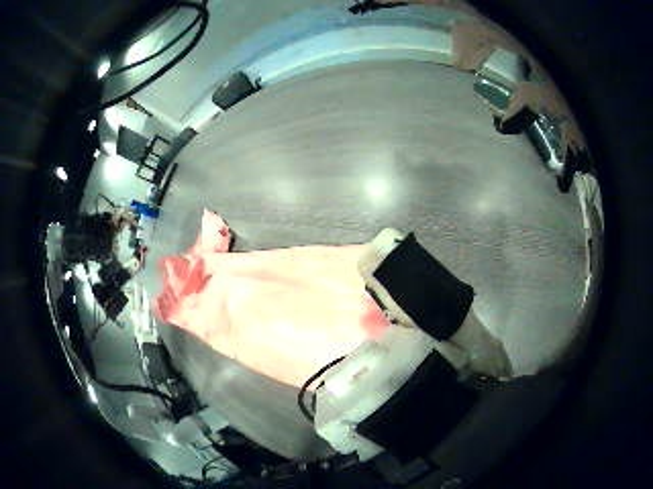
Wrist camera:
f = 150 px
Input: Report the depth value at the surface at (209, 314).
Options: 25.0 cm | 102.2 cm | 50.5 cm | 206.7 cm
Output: 25.0 cm
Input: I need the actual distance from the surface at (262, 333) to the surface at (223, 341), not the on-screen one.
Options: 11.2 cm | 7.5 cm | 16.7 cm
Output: 11.2 cm
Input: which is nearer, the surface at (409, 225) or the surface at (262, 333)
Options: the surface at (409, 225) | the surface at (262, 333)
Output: the surface at (409, 225)
